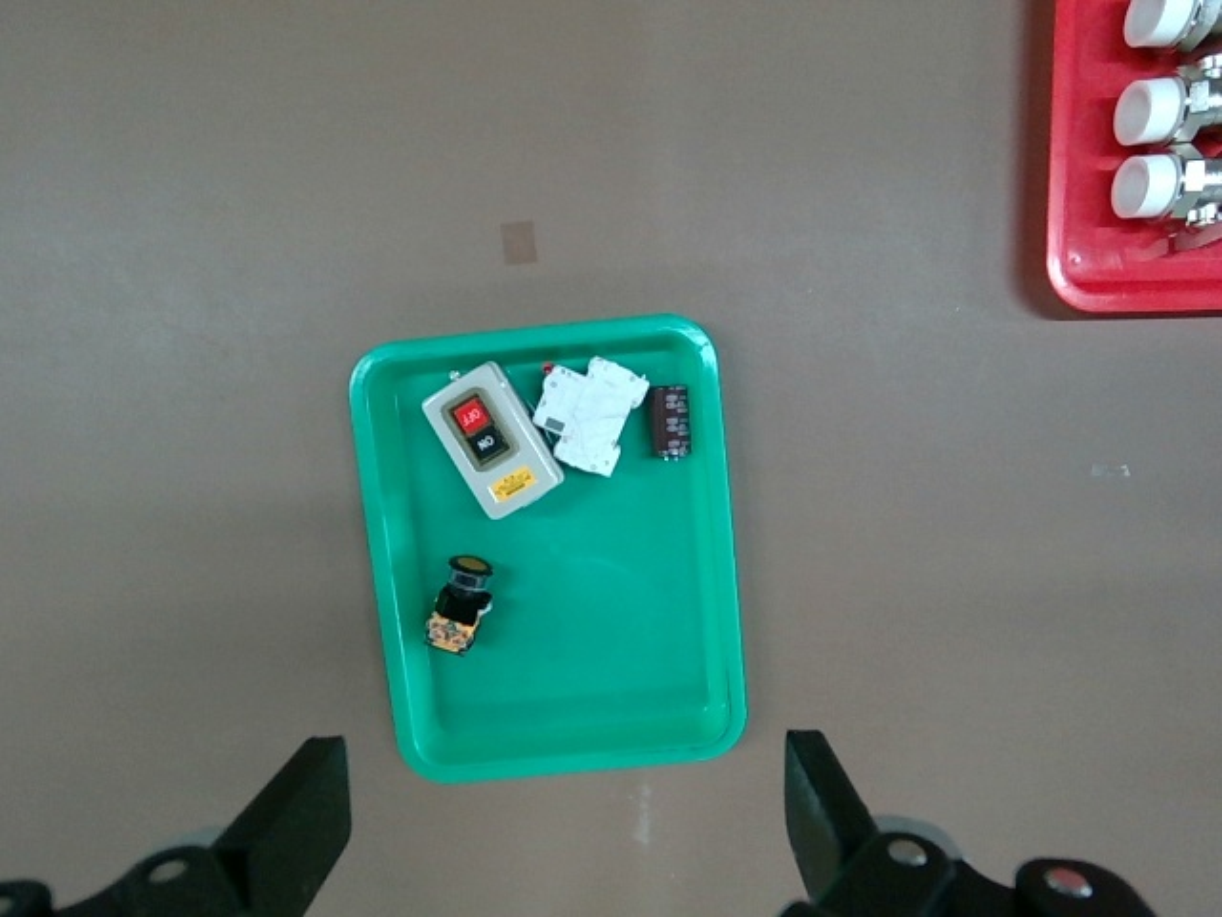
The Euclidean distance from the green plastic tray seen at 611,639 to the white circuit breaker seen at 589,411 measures seven inches.
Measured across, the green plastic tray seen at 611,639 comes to ten inches.
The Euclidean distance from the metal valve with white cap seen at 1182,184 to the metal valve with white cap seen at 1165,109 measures two inches.
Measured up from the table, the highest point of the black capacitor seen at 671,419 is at one inch.
